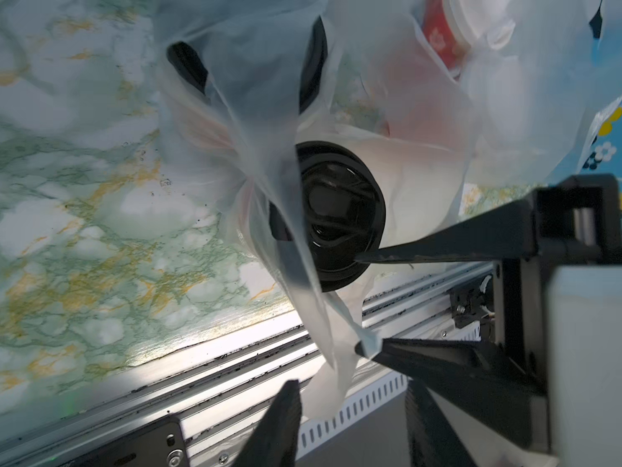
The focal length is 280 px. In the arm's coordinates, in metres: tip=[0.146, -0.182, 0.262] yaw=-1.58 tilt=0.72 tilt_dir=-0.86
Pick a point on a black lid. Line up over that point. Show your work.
Black lid: at (341, 194)
Going straight down, the gripper lands at: (220, 282)
Error right in the image ≈ 0.038 m
Error up in the image ≈ 0.072 m
Image right, in the arm's axes = (cos(yaw), sin(yaw)) = (cos(-1.58), sin(-1.58)) = (-0.009, -1.000)
Image up, in the arm's axes = (-sin(yaw), cos(yaw)) = (1.000, -0.009)
Move = error right · image right + error up · image up = 0.038 · (-0.009, -1.000) + 0.072 · (1.000, -0.009) = (0.072, -0.039) m
New position = tip + move = (0.146, -0.182) + (0.072, -0.039) = (0.218, -0.221) m
Length of the move = √(0.072² + (-0.039)²) = 0.082 m
Lined up already (within 0.02 m)? 0.082 ≥ 0.02, so no
